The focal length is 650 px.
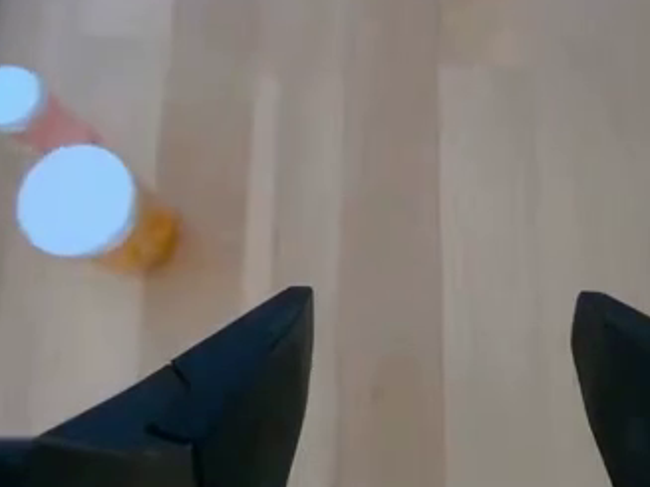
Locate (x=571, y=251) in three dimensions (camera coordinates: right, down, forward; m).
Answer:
(0.118, 0.004, 0.298)

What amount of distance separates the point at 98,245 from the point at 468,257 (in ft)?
0.53

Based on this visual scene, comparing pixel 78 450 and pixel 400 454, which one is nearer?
pixel 78 450

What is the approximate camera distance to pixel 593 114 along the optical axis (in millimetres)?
311

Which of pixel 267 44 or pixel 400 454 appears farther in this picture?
pixel 267 44

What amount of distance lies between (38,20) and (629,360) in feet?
1.17

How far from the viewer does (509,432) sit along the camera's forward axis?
0.933ft

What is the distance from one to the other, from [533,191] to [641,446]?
9.39 inches

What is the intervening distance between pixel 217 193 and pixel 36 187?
0.283ft

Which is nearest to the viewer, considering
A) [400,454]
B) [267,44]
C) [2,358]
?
[400,454]

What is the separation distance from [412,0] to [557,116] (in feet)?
0.32

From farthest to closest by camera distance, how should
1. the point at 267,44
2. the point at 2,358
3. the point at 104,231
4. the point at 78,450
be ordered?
1. the point at 267,44
2. the point at 2,358
3. the point at 104,231
4. the point at 78,450

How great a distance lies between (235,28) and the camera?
0.34 meters

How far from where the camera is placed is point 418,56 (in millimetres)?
327

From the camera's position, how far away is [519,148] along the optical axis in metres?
0.31

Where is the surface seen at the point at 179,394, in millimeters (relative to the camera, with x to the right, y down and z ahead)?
(-15, 16, 70)

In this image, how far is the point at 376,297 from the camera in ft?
0.99

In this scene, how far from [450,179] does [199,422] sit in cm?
26.2

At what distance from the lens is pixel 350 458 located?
0.29 metres

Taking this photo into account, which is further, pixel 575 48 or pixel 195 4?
pixel 195 4

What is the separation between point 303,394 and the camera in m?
0.10

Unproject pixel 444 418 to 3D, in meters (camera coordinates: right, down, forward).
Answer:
(0.054, 0.078, 0.289)

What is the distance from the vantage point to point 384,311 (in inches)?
11.86
